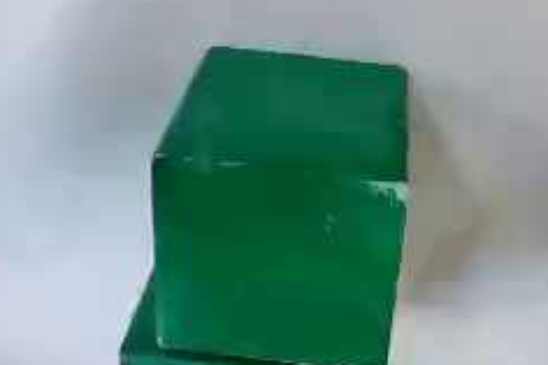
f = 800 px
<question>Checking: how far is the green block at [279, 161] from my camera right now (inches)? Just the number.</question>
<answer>2.7</answer>
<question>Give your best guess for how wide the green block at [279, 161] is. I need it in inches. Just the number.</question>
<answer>0.8</answer>
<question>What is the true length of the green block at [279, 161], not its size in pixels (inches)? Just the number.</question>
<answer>1.2</answer>
